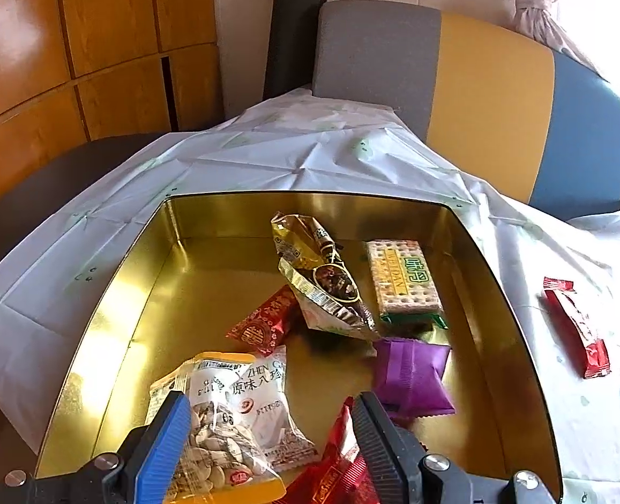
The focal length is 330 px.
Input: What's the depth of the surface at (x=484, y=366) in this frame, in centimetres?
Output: About 21.3 centimetres from the camera.
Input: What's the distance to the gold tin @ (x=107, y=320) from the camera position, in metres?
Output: That's 0.190 metres.
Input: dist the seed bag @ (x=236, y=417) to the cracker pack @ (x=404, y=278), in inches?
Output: They're about 6.3 inches apart.
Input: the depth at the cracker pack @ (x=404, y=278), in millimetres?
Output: Roughly 249 millimetres.
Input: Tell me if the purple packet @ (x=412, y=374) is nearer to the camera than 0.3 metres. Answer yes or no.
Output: Yes
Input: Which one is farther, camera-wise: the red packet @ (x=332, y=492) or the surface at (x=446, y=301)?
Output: The surface at (x=446, y=301), it's more distant.
